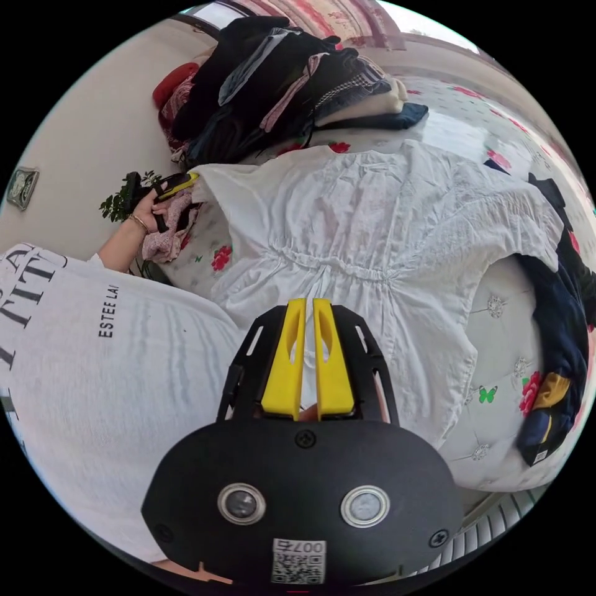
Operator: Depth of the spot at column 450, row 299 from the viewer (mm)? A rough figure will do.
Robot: 231
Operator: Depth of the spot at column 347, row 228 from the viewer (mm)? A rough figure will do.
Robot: 330
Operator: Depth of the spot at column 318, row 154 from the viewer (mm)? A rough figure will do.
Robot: 416
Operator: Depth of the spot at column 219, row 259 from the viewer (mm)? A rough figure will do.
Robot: 538
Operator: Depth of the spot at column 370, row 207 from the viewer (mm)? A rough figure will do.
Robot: 312
